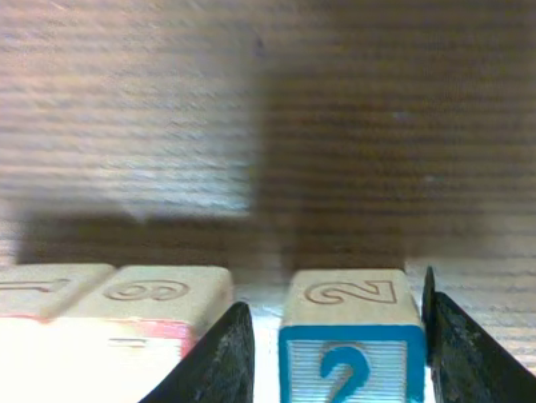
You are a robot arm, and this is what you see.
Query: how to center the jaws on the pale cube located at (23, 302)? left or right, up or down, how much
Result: left by 2.6 inches; up by 0.4 inches
